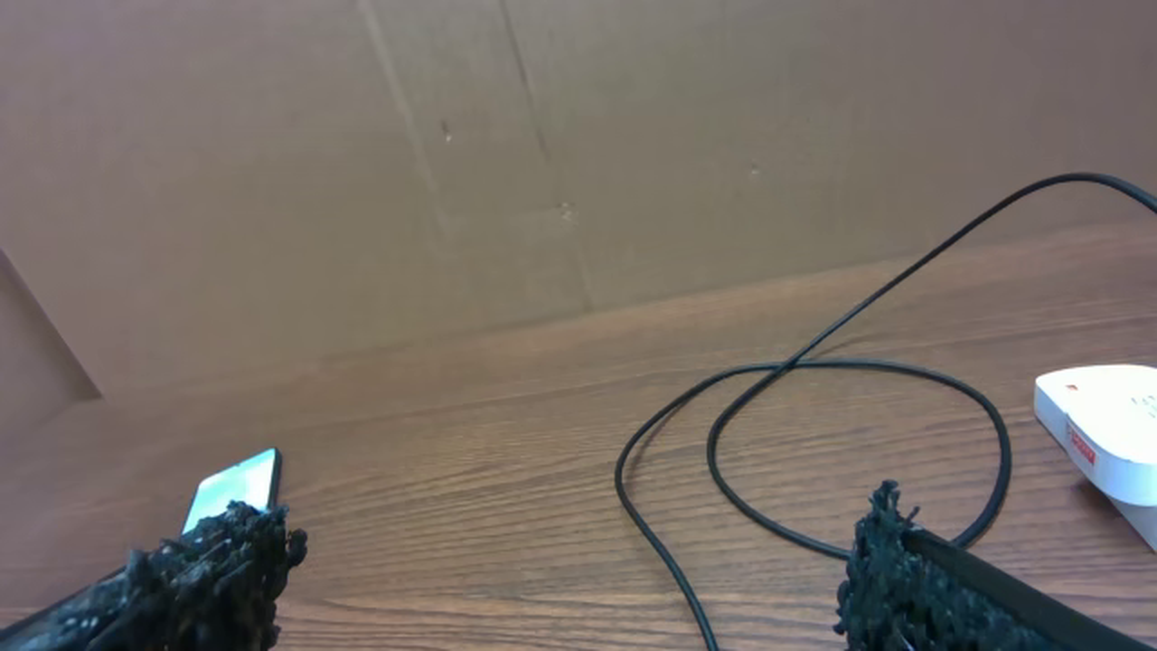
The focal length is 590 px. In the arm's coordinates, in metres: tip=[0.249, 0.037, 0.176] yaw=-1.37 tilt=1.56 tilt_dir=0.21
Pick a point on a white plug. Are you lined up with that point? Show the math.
White plug: at (1094, 400)
Spot straight below the gripper: below the image
Gap right in the image ≈ 0.228 m
Gap up in the image ≈ 0.181 m
Image right, in the arm's axes = (cos(yaw), sin(yaw)) = (cos(-1.37), sin(-1.37)) = (0.199, -0.980)
Image up, in the arm's axes = (-sin(yaw), cos(yaw)) = (0.980, 0.199)
Move = gap right * image right + gap up * image up = 0.228 * (0.199, -0.980) + 0.181 * (0.980, 0.199) = (0.223, -0.187) m
New position = tip + move = (0.249, 0.037) + (0.223, -0.187) = (0.472, -0.150) m
Distance to move = sqrt(0.223^2 + (-0.187)^2) = 0.291 m
Lined up (within 0.02 m)? 0.291 >= 0.02, so no
